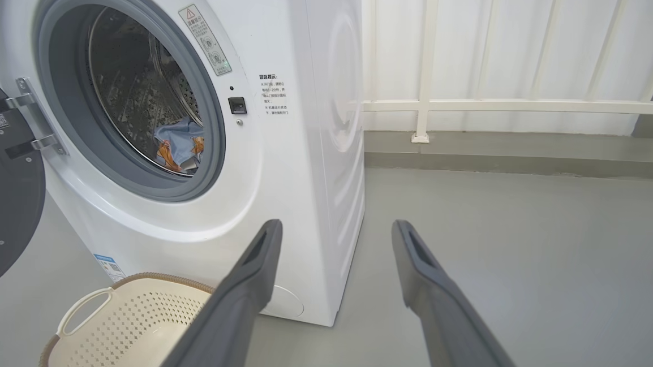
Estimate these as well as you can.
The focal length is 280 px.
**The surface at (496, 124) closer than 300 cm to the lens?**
yes

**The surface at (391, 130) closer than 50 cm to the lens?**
no

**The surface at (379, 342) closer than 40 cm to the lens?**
no

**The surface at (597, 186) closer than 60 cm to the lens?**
no

